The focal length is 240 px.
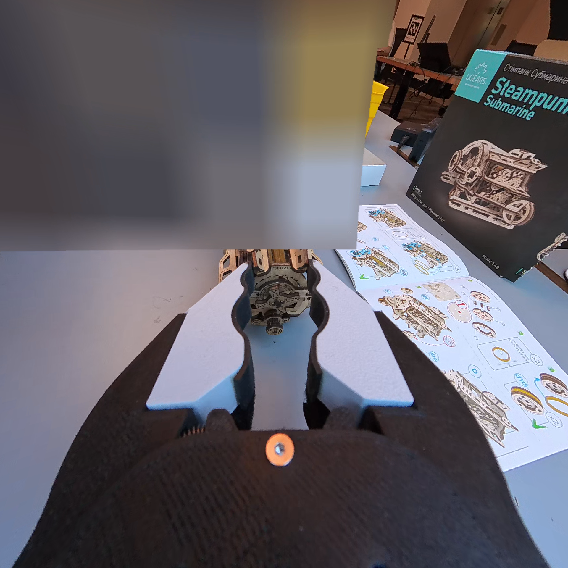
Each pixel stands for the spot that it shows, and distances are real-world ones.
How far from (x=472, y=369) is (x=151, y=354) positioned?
228mm

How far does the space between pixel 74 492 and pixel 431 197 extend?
423mm

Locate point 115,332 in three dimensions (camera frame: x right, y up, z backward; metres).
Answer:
(-0.129, -0.037, -0.183)

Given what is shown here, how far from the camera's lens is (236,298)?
0.101m

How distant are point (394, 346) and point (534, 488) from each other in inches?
6.51

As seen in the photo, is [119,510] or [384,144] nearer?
[119,510]

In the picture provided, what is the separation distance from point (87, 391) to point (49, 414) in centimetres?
2.0

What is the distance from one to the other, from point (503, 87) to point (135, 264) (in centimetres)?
41.0

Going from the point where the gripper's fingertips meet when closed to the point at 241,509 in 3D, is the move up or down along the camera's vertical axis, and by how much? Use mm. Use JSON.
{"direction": "down", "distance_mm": 53}

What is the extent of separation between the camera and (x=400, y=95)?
2.546 metres

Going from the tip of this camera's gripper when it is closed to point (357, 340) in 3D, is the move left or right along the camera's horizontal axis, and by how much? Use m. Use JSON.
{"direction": "right", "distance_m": 0.027}

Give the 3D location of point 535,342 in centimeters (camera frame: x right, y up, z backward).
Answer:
(22.5, -5.2, -21.3)

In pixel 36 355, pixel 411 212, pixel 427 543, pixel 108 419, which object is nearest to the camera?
pixel 427 543

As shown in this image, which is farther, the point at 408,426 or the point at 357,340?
the point at 357,340

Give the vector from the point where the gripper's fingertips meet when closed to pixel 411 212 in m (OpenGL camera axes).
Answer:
(0.190, 0.092, -0.199)

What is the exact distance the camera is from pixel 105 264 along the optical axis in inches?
8.94

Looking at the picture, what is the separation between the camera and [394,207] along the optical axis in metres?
0.356

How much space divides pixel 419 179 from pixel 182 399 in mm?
417

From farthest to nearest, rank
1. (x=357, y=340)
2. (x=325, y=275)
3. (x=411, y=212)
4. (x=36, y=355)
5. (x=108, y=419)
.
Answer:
(x=411, y=212)
(x=36, y=355)
(x=325, y=275)
(x=357, y=340)
(x=108, y=419)

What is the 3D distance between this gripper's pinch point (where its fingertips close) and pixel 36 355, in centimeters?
18.2

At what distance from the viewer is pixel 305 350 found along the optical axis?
0.618ft

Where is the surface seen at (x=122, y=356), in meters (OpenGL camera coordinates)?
(-0.116, -0.052, -0.171)

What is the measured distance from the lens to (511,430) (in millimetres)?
163

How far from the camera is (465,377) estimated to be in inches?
7.28

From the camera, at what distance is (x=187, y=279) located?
8.85 inches

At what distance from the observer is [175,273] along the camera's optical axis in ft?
0.749

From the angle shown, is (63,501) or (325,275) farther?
(325,275)
